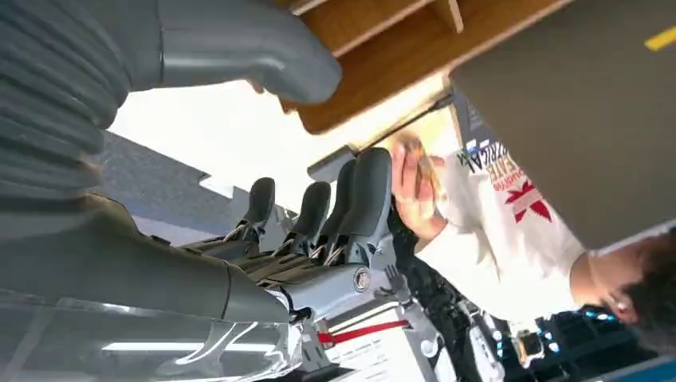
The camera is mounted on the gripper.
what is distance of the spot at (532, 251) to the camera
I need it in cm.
79.6 centimeters from the camera.
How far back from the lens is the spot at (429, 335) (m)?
It's roughly 1.771 meters from the lens.
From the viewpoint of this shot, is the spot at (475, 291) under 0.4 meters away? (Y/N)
N
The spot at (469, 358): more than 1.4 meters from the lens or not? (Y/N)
Y
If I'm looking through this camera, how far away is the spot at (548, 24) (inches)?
Its depth is about 14.5 inches.
